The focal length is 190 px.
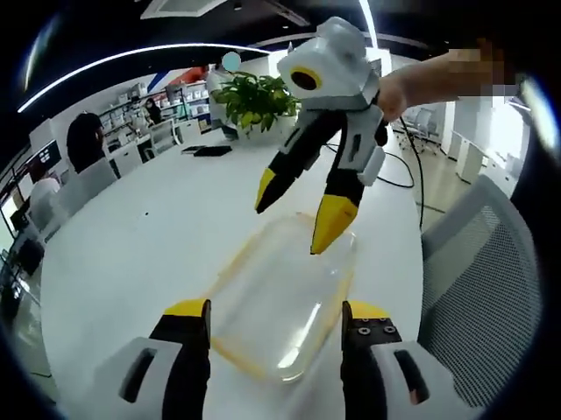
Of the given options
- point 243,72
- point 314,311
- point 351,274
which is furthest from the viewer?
point 243,72

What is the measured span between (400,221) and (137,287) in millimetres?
486

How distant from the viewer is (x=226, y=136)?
0.830m

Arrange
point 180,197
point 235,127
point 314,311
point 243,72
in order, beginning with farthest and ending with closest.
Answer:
1. point 235,127
2. point 243,72
3. point 180,197
4. point 314,311

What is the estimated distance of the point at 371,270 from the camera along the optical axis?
9.09 inches

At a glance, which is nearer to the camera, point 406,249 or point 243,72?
point 406,249

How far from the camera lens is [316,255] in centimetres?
26.4

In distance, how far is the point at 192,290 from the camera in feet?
0.740

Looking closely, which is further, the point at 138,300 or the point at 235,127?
the point at 235,127

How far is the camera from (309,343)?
165mm

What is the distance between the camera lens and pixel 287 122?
2.197ft

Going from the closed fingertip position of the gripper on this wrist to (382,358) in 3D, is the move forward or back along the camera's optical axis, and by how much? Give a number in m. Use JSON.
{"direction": "back", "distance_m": 0.083}

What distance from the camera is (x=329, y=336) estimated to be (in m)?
0.169

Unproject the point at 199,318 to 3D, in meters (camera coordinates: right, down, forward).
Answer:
(-0.038, 0.050, 0.075)

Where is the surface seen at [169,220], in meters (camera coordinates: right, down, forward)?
(-0.237, 0.010, 0.357)

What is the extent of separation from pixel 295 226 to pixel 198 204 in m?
0.232

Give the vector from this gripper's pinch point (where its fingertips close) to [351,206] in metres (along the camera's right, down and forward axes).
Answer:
(0.055, -0.057, 0.000)

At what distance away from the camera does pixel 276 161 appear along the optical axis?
0.617 ft

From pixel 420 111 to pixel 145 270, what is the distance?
4697 millimetres

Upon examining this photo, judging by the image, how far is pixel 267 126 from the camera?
2.167 ft

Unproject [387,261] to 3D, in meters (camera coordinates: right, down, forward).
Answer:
(0.167, 0.068, 0.239)

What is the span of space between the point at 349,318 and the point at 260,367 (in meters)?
0.137

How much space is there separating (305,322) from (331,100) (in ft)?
0.748

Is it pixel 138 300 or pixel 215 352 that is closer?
pixel 215 352

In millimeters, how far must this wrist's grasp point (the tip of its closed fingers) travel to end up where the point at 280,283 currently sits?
113

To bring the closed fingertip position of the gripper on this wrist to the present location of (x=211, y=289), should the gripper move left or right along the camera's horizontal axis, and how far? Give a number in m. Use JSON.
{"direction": "left", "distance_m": 0.087}

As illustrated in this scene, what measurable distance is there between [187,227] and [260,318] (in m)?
0.233
